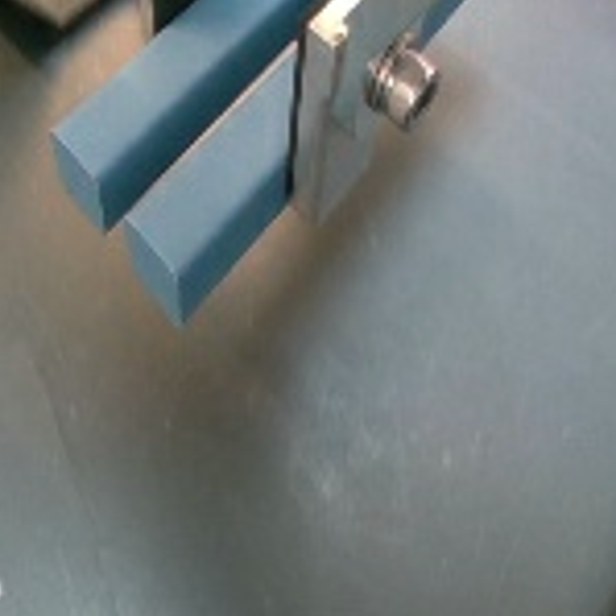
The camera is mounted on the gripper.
Question: whats closer to the camera the surface at (403, 14) or the surface at (192, 328)
Options: the surface at (192, 328) | the surface at (403, 14)
Answer: the surface at (403, 14)

Question: Estimate how far the surface at (18, 179) lies from the surface at (510, 121) in the physical scene.
Options: 982 millimetres | 298 millimetres | 165 millimetres | 541 millimetres
Answer: 165 millimetres

Question: Which of these two is further from the camera: the surface at (568, 2), the surface at (361, 299)?
Options: the surface at (361, 299) | the surface at (568, 2)
Answer: the surface at (568, 2)

Question: What depth would a depth sensor at the camera report for the surface at (6, 179)?
Options: 119 millimetres | 302 millimetres | 189 millimetres | 75 millimetres
Answer: 189 millimetres

Question: Can you tell me which is farther away, the surface at (18, 179) or the surface at (510, 121)?
Options: the surface at (18, 179) | the surface at (510, 121)
Answer: the surface at (510, 121)

Question: Compute the norm of the vector from the surface at (6, 179) to the surface at (361, 299).
Options: 44 millimetres | 70 millimetres | 113 millimetres | 181 millimetres
Answer: 113 millimetres

